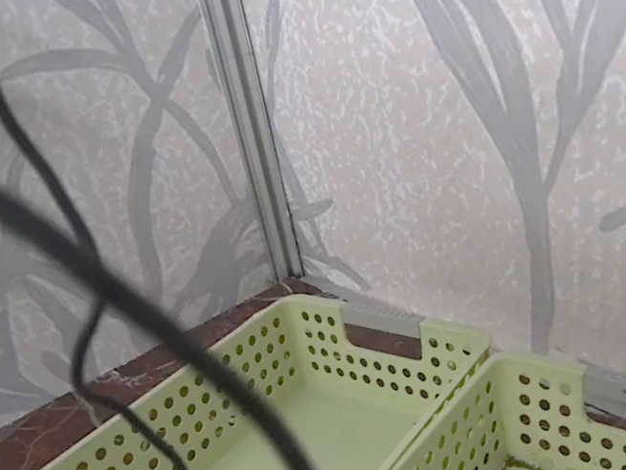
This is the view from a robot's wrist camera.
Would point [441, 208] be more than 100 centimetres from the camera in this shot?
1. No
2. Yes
1
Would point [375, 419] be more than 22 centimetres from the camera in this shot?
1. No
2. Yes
2
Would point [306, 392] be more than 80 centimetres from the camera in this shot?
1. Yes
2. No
2
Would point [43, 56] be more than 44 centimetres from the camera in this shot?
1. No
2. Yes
2
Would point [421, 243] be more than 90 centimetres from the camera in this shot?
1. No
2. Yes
1
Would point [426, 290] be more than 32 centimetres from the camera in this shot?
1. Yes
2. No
1
